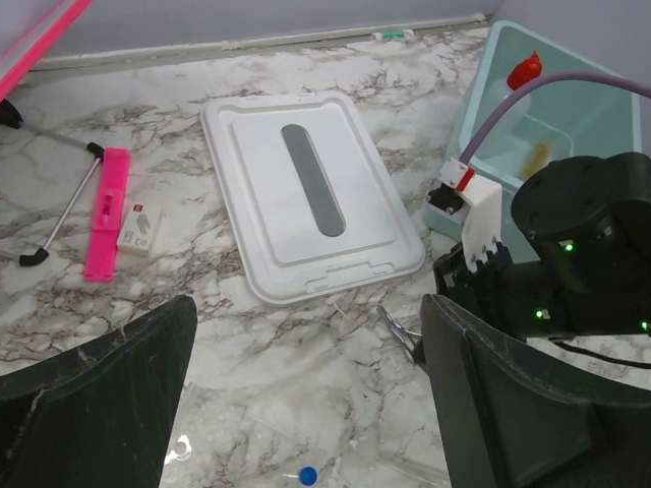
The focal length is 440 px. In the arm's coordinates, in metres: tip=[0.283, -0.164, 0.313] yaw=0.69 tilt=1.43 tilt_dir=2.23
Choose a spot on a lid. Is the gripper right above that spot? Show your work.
Lid: at (326, 236)
Spot straight below the gripper: (243, 439)
Gap right in the picture ≈ 0.071 m
Gap up in the picture ≈ 0.215 m
Picture right, in the arm's axes = (cos(yaw), sin(yaw)) = (cos(0.69), sin(0.69)) = (0.771, 0.637)
Picture up, in the arm's axes = (-sin(yaw), cos(yaw)) = (-0.637, 0.771)
Move = gap right × picture right + gap up × picture up = 0.071 × (0.771, 0.637) + 0.215 × (-0.637, 0.771) = (-0.082, 0.211) m
Target = tip + move = (0.283, -0.164) + (-0.082, 0.211) = (0.201, 0.047) m
Length of the move = √((-0.082)² + 0.211²) = 0.226 m
Lined up (within 0.02 m)? 0.226 ≥ 0.02, so no
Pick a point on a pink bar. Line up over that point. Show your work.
Pink bar: at (116, 157)
Spot straight below the gripper: (243, 439)
Gap right in the picture ≈ -0.168 m
Gap up in the picture ≈ 0.283 m
Picture right, in the arm's axes = (cos(yaw), sin(yaw)) = (cos(0.69), sin(0.69)) = (0.771, 0.637)
Picture up, in the arm's axes = (-sin(yaw), cos(yaw)) = (-0.637, 0.771)
Move = gap right × picture right + gap up × picture up = -0.168 × (0.771, 0.637) + 0.283 × (-0.637, 0.771) = (-0.310, 0.111) m
Target = tip + move = (0.283, -0.164) + (-0.310, 0.111) = (-0.027, -0.053) m
Length of the move = √((-0.310)² + 0.111²) = 0.329 m
Lined up before moving (within 0.02 m)? 0.329 ≥ 0.02, so no
